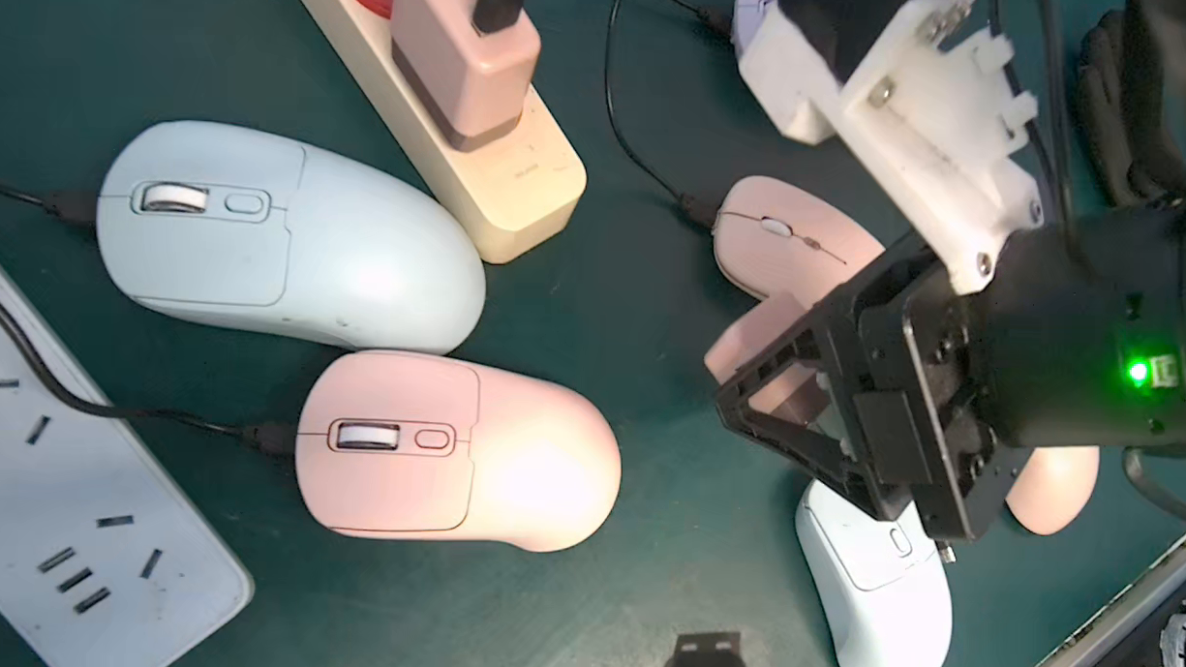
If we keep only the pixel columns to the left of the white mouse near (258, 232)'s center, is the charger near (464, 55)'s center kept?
no

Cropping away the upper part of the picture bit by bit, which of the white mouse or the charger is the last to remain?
the white mouse

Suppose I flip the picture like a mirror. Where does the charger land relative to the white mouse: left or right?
left

